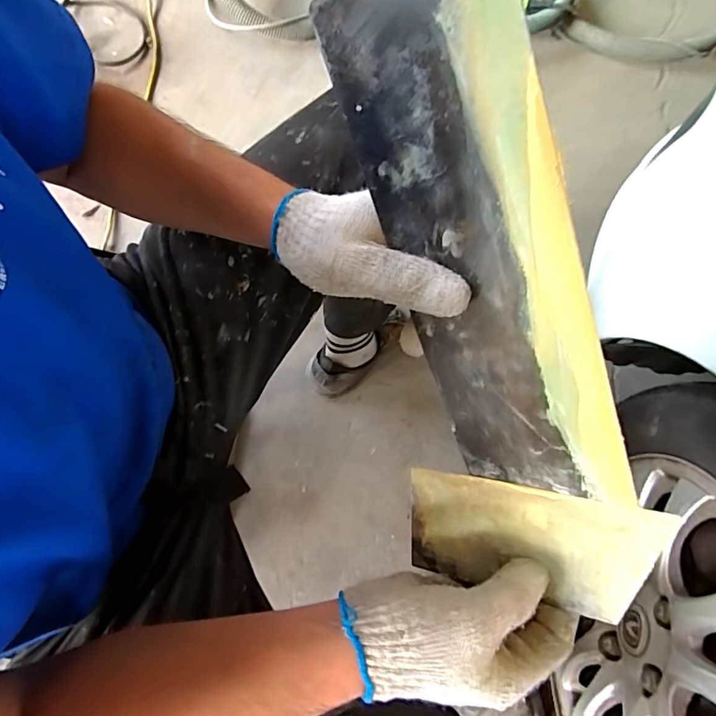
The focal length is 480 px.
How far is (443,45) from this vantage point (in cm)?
19.9

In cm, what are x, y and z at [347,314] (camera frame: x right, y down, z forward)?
(-1.8, -6.2, 64.6)

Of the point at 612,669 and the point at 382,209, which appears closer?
the point at 382,209

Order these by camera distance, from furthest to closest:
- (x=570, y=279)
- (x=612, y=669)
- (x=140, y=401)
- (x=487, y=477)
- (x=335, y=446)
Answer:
1. (x=335, y=446)
2. (x=612, y=669)
3. (x=140, y=401)
4. (x=487, y=477)
5. (x=570, y=279)

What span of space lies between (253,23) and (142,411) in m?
0.986

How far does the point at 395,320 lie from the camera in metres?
0.814

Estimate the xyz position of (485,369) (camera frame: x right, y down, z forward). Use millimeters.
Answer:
(68, 5, 265)

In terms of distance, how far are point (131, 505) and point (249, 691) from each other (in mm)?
154

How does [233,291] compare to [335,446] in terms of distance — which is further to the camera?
[335,446]

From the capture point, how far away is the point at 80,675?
28.6 centimetres

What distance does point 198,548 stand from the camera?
0.420 meters

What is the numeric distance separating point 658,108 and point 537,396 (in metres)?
1.125

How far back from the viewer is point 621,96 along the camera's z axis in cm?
107.8

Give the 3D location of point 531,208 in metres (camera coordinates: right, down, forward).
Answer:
(0.075, -0.066, 0.213)

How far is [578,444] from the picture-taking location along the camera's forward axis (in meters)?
0.265

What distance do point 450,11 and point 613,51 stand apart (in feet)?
3.768

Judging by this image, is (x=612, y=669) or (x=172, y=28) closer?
(x=612, y=669)

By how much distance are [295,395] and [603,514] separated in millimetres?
619

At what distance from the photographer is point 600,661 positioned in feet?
1.974

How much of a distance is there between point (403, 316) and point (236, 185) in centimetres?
54.9

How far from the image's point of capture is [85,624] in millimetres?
370

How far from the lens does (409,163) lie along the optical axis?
231mm

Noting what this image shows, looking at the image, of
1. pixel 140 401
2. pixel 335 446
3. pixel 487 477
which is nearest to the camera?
pixel 487 477
